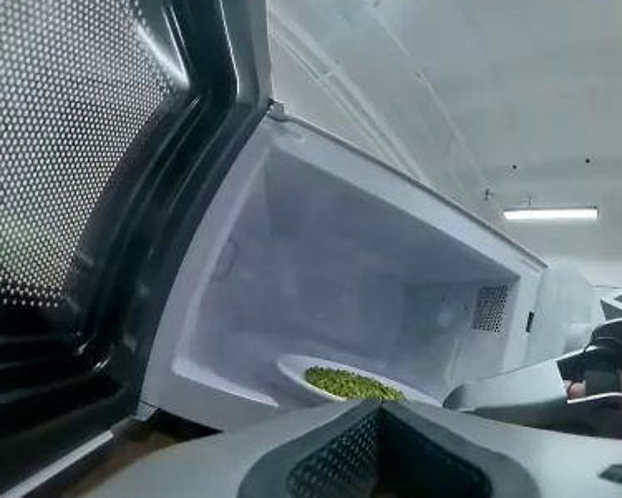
At what distance from the camera does the spot at (534,233) appear?
A) 241.3 in B) 120.1 in C) 170.2 in
Answer: B) 120.1 in
Work out how far the spot at (513,228) is from the camera's viewpoint.
A) 203.1 in B) 133.4 in C) 87.6 in D) 309.2 in
Answer: B) 133.4 in
The spot at (271,246) and the spot at (556,258): how much farther off is the second one?
A) 56.7 in B) 132.9 in C) 86.8 in
Answer: C) 86.8 in
Has the spot at (178,283) got more than 3 in of space between it and the camera?
A) No B) Yes
Answer: B) Yes
For this image, determine the depth of the spot at (400,331).
A) 8.1 in B) 16.7 in C) 1.9 in D) 3.9 in
Answer: B) 16.7 in
Let me know the depth of the spot at (506,389).
A) 1.8 in B) 3.9 in
Answer: B) 3.9 in
If I drew a straight line from the spot at (271,246) to the spot at (400,331), how long would it be?
A) 28.0 in B) 17.5 in C) 10.9 in
Answer: C) 10.9 in
